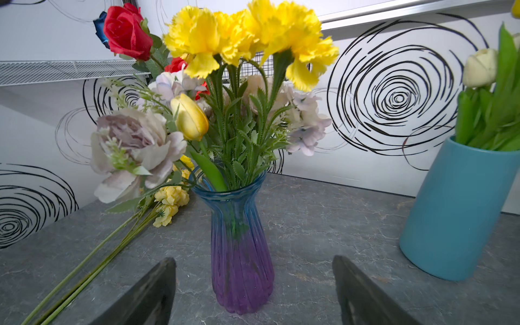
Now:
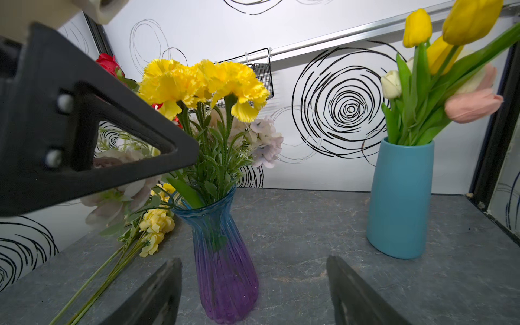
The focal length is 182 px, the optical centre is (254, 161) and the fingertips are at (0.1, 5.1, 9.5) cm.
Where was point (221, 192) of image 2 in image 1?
[250, 177]
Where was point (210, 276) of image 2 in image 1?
[225, 261]
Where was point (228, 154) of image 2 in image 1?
[265, 132]
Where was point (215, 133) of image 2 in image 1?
[255, 102]
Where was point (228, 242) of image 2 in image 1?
[249, 232]
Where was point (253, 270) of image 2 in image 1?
[270, 263]
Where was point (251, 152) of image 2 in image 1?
[290, 133]
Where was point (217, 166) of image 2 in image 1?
[251, 144]
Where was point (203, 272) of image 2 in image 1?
[218, 256]
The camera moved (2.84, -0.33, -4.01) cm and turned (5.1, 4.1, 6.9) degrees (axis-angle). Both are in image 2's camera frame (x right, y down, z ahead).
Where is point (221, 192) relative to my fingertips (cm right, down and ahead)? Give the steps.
Same point in image 1: (250, 177)
Lens distortion: small
Without the rotation = (250, 177) rotated by (-5.1, -4.1, -6.9) degrees = (240, 195)
Disparity in x = 240 − 221 = 19 px
Pixels from centre = 240 − 254 = -14 px
Depth = (focal length × move right − pixels from centre × move ahead) ÷ disparity = (182 × 2.84 − (-14) × (-4.01)) ÷ 19 = (516.88 − 56.14) ÷ 19 = 460.74 ÷ 19 = 24.2 cm
Right of the camera ≈ -4.3 cm
Down from the camera ≈ 3.9 cm
Offset = (right, down, depth) − fingertips = (-4.3, 3.9, 24.2) − (0.1, 5.1, 9.5) = (-4.4, -1.2, 14.7) cm
Would closing now pinch that exact spot? no
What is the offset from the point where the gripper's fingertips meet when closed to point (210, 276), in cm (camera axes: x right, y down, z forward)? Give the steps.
Same point in image 1: (225, 261)
Lens distortion: small
Without the rotation = (225, 261) rotated by (-5.1, -4.1, -6.9) degrees = (224, 288)
Disparity in x = 224 − 210 = 14 px
Pixels from centre = 224 − 254 = -30 px
Depth = (focal length × move right − pixels from centre × move ahead) ÷ disparity = (182 × 2.84 − (-30) × (-4.01)) ÷ 14 = (516.88 − 120.3) ÷ 14 = 396.58 ÷ 14 = 28.3 cm
Right of the camera ≈ -6.9 cm
Down from the camera ≈ 16.6 cm
Offset = (right, down, depth) − fingertips = (-6.9, 16.6, 28.3) − (0.1, 5.1, 9.5) = (-7.0, 11.5, 18.8) cm
Would closing now pinch that exact spot? no
